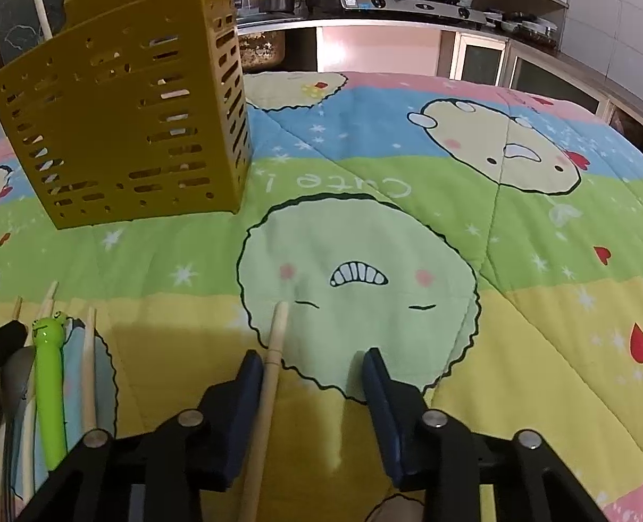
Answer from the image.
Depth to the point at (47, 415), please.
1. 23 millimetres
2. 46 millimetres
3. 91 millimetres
3
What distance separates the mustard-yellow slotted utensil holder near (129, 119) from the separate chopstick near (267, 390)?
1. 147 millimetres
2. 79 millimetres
1
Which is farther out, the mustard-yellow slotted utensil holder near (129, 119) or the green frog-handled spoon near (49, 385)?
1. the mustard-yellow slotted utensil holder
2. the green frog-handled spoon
1
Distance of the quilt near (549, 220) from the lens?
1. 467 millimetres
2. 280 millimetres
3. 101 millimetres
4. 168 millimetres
4
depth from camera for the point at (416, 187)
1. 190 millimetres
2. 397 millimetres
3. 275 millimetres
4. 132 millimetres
1
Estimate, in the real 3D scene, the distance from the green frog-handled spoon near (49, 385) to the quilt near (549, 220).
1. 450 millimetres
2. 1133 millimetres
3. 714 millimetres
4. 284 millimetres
4
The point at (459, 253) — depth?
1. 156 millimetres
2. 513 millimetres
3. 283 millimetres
1
